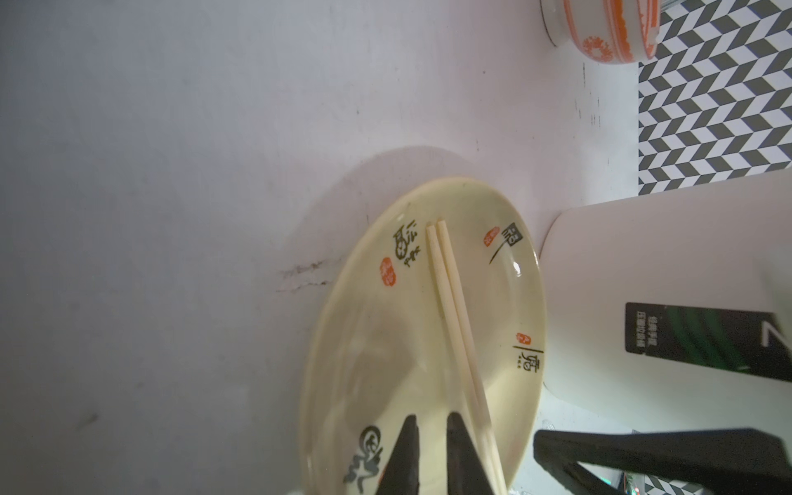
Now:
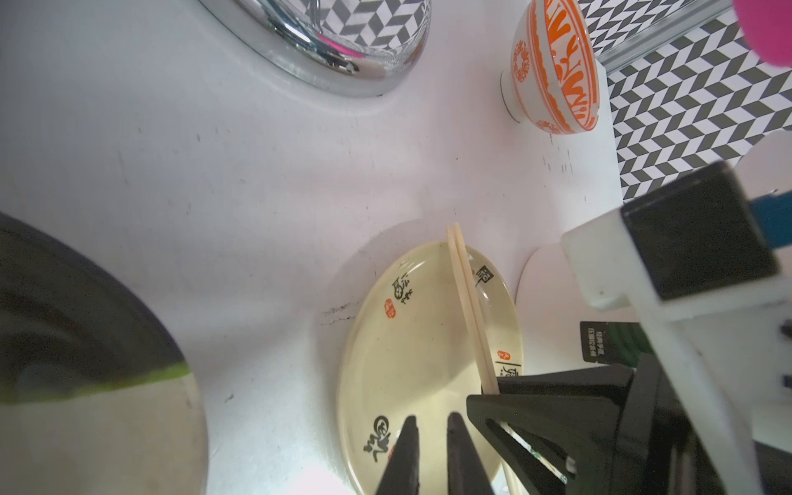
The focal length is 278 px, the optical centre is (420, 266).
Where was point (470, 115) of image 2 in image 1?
[502, 18]
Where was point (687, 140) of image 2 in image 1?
[716, 107]
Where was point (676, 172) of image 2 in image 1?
[698, 143]
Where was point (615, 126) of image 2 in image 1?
[639, 86]
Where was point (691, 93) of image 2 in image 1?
[729, 50]
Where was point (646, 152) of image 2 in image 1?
[668, 119]
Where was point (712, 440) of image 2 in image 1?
out of view
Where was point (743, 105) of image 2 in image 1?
[785, 69]
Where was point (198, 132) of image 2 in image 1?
out of view
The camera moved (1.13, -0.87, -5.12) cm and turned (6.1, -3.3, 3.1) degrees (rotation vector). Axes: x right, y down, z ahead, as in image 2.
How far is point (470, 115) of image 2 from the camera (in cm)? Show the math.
Match in image 1: (502, 18)
Lens distortion: small, but non-square pixels can throw off triangulation
Depth by eye ≈ 23.5 cm
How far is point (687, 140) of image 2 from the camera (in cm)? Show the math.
Match in image 1: (716, 107)
Lens distortion: small
Without the rotation = (716, 107) rotated by (-6.1, 3.3, -3.1) degrees = (725, 120)
Shift in x = 725 − 687 = 38 px
Pixels from centre = 725 − 420 = 305 px
Depth = (focal length × move right − pixels from centre × move ahead) / shift = (278 × 1.13 − 305 × (-5.12)) / 38 = (314.14 − (-1561.6)) / 38 = 1875.74 / 38 = 49.4 cm
